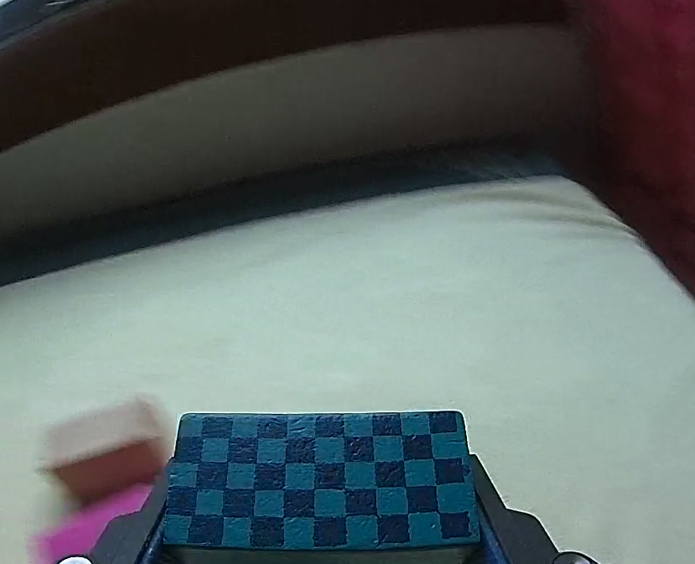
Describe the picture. A gripper holds a teal and dark checkered block above a pale fabric-like surface, with blurry pinkish-brown and magenta objects to the left and dark red material at the right edge.
What depth does the camera see the teal checkered block at pixel 320,489 at? Somewhere near 4 in.
what is distance of the cream mat at pixel 408,313 to the camera I'd estimate 12 in.
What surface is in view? It is a pale, cream-coloured surface that looks covered in smooth fabric.
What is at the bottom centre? It is a block with a teal and dark blue checkered pattern, held by the gripper.
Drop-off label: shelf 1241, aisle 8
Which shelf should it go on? It should go on shelf 1241.
Distance from camera to point 19,96 minus distance to the brown block at pixel 106,447: what is it? Roughly 9 in.
